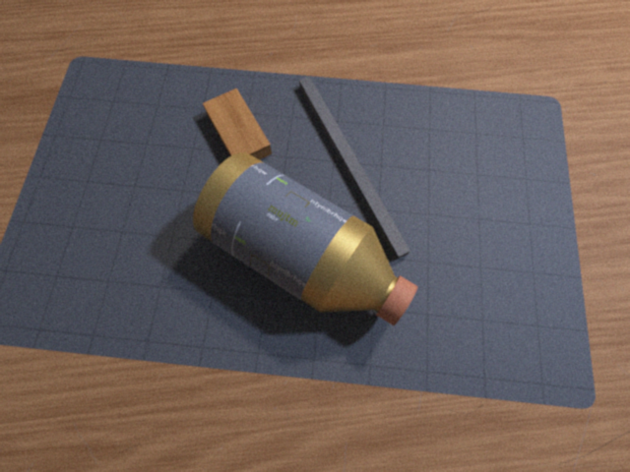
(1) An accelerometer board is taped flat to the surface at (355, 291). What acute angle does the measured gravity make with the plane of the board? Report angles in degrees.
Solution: ~42°
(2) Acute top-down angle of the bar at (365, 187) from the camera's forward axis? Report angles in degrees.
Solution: ~26°
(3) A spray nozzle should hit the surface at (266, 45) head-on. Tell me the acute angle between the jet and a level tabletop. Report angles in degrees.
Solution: ~90°
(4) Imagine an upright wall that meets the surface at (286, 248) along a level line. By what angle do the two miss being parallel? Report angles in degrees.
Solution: ~61°
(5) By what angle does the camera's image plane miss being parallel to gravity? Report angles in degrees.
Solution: ~71°
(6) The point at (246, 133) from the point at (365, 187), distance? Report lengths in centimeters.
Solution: ~10.6 cm
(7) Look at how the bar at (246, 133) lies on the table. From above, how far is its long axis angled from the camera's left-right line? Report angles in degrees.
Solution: ~61°
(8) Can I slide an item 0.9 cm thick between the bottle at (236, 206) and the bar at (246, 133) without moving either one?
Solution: yes
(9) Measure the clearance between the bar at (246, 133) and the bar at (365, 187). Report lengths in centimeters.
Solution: ~4.9 cm
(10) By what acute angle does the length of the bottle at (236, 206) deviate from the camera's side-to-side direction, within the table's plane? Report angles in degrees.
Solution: ~33°
